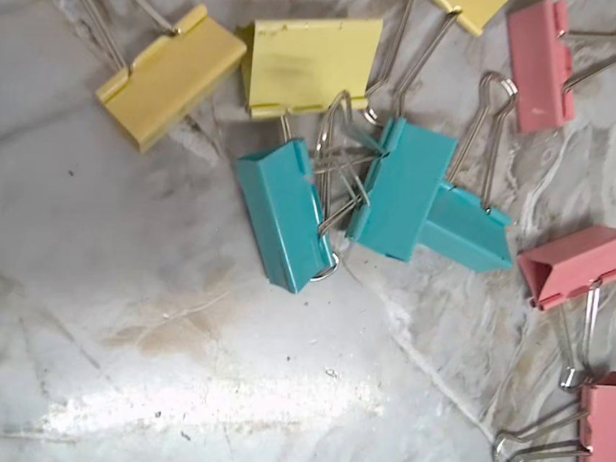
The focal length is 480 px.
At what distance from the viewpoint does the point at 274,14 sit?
19.7 cm

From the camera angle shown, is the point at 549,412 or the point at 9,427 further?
the point at 549,412

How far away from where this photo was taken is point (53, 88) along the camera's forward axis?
165 mm

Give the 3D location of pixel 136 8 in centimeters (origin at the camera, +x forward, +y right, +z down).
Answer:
(17.5, -6.4, -7.6)

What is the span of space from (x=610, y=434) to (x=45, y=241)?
29.1 cm

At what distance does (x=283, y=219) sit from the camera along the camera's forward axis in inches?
7.26

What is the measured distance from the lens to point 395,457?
0.235 m

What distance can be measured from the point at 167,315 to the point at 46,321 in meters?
0.045

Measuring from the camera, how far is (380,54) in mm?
217

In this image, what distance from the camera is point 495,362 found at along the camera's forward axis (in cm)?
25.5

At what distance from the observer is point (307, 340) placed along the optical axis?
0.212 meters

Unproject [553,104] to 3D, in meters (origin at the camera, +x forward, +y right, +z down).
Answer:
(0.235, 0.107, -0.052)

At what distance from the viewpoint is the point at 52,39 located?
16.4 cm

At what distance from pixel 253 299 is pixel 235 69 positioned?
8.8 cm

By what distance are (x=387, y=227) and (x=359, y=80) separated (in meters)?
0.057

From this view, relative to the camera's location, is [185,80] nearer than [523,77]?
Yes

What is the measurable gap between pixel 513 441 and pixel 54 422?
0.740 ft

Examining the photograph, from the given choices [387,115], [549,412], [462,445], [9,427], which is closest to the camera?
[9,427]

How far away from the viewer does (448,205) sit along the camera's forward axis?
22.3 cm

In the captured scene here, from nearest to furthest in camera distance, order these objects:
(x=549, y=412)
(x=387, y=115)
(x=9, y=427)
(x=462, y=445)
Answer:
1. (x=9, y=427)
2. (x=387, y=115)
3. (x=462, y=445)
4. (x=549, y=412)

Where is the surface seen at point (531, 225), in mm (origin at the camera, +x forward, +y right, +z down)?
(256, 108, -1)

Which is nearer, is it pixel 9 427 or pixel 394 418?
pixel 9 427

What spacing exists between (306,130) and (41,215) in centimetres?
11.0
